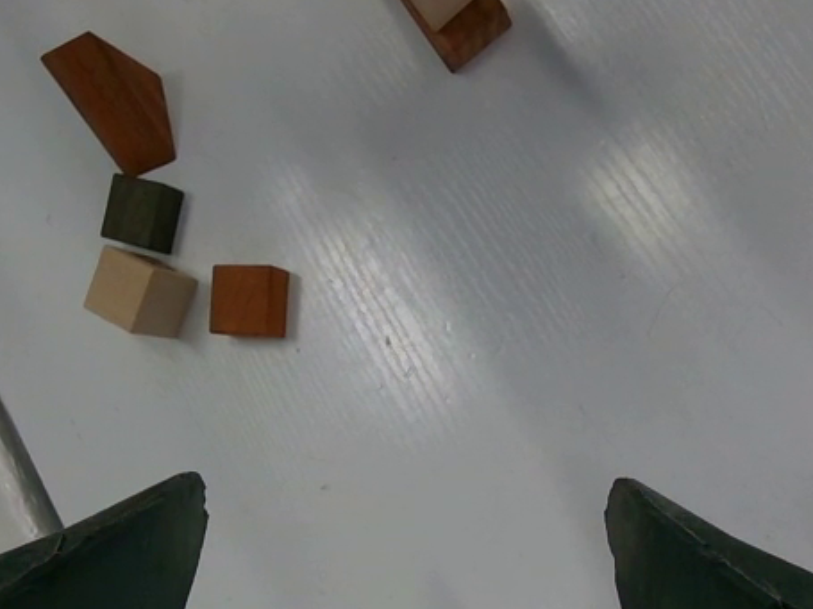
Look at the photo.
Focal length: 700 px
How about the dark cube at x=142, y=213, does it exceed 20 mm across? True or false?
true
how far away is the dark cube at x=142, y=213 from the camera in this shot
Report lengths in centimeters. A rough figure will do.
31
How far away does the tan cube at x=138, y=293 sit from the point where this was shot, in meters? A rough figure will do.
0.29
